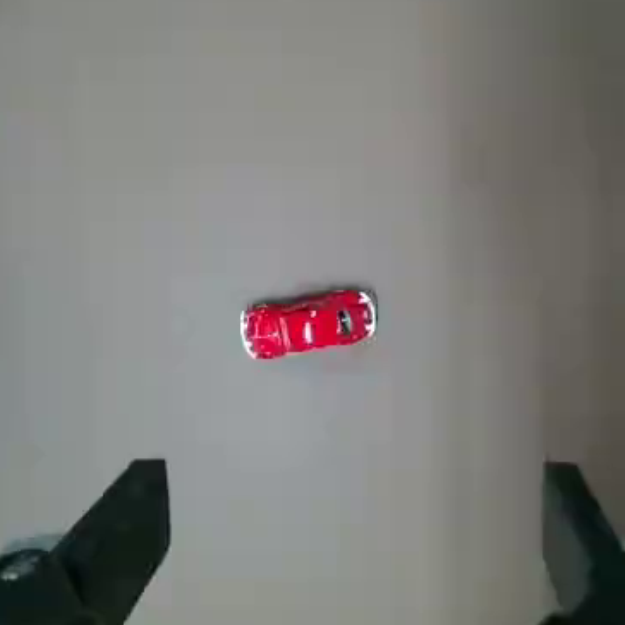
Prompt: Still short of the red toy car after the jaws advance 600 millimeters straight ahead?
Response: No

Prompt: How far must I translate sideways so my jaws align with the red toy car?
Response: 48 millimeters to the left

